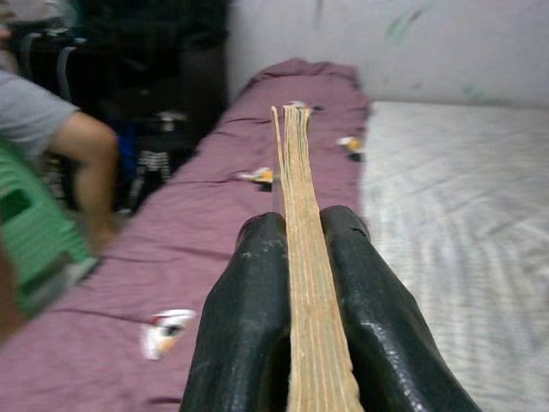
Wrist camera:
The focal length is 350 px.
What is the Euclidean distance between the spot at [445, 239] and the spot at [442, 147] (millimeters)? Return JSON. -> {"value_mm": 457}
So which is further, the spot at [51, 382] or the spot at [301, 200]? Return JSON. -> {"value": "spot at [51, 382]"}
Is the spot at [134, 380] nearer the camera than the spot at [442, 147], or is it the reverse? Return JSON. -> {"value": "spot at [134, 380]"}
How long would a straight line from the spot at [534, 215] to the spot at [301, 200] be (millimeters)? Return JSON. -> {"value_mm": 857}
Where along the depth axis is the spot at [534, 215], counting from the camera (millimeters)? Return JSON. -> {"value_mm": 750}
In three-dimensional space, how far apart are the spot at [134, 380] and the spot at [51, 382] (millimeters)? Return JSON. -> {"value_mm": 110}
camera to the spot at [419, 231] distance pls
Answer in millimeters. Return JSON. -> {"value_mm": 715}
